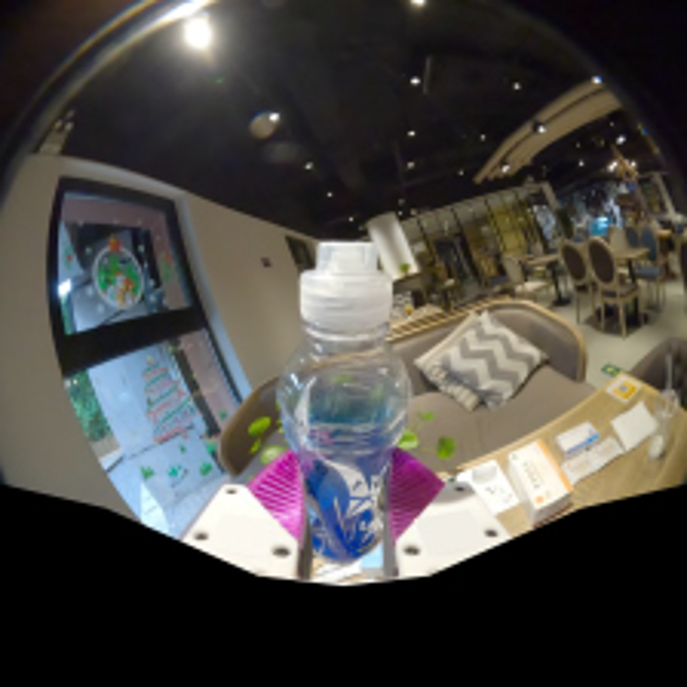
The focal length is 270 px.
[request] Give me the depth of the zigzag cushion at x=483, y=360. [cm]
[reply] About 109.2 centimetres.
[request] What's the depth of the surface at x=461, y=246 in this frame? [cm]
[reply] About 539.2 centimetres.
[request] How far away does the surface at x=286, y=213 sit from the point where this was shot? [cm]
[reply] About 366.1 centimetres.
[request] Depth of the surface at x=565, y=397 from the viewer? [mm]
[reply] About 765 millimetres.
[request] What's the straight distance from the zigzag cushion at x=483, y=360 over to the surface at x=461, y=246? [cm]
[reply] About 524.7 centimetres.
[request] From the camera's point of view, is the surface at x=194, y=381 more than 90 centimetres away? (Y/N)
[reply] Y.
